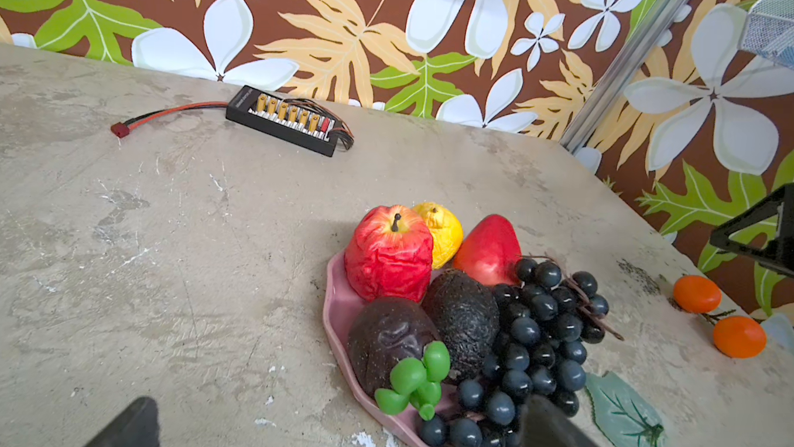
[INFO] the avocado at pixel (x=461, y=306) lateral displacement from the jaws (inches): right: 3.4
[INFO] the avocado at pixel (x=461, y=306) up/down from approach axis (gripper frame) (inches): down: 4.0
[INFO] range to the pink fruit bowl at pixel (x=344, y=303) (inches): 12.2
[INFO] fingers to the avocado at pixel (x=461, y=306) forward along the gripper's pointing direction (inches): 6.0
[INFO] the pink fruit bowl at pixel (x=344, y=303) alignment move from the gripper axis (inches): right: 0.2, then down: 4.8
